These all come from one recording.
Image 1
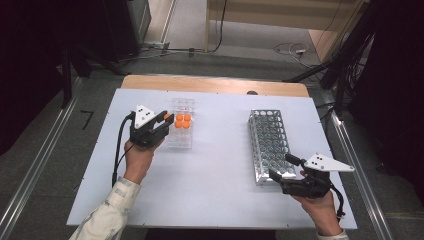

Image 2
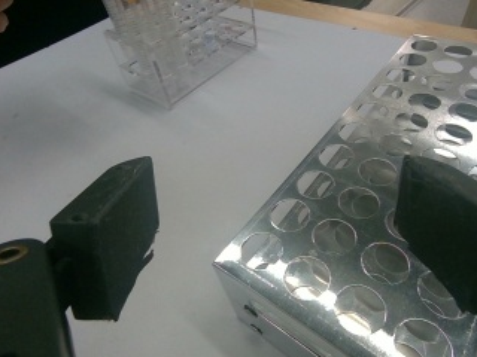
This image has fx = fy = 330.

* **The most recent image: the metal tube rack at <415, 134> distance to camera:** 7.0 inches.
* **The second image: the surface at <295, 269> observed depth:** 5.4 inches.
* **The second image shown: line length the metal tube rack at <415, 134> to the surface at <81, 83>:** 16.0 inches.
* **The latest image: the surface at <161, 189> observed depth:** 11.1 inches.
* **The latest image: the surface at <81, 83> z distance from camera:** 16.9 inches.
